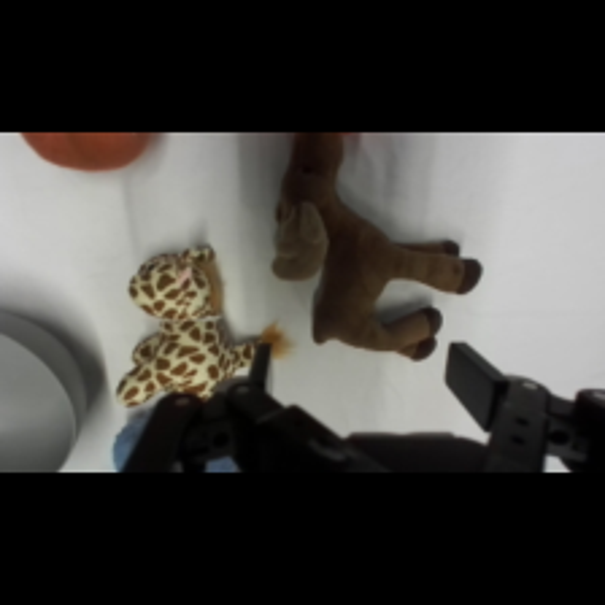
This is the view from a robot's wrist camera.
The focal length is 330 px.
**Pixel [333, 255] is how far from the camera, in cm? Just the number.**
25.7

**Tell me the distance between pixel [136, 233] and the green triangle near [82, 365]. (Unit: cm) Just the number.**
green triangle not found

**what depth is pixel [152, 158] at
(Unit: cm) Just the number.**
26.2

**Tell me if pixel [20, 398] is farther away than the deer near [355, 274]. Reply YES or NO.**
YES

